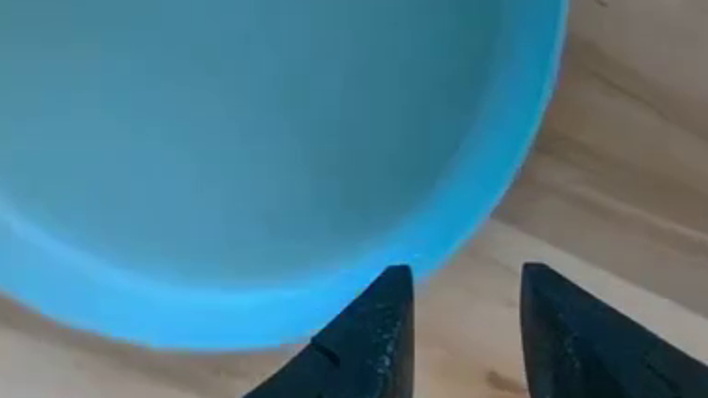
Looking at this photo, what's the depth of the point at [609, 83]?
A. 15.7 centimeters B. 25.1 centimeters

A. 15.7 centimeters

Does the point at [430, 391] fall at a range of less than 30 centimeters from the camera?
A. Yes B. No

A. Yes

What is the depth value of the pale blue-green plate seen at [176, 77]?
A. 107.2 centimeters B. 17.2 centimeters C. 31.6 centimeters D. 58.2 centimeters

B. 17.2 centimeters

Is the point at [432, 154] farther from the camera than the point at [604, 363]?
A. No B. Yes

B. Yes

what depth is the point at [202, 8] at
A. 30.2 centimeters B. 9.0 centimeters C. 16.5 centimeters

C. 16.5 centimeters

What depth does the camera see the point at [367, 75] at?
A. 9.2 centimeters B. 16.3 centimeters

B. 16.3 centimeters

Let me know the depth of the point at [370, 40].
A. 22.7 centimeters B. 16.0 centimeters

B. 16.0 centimeters

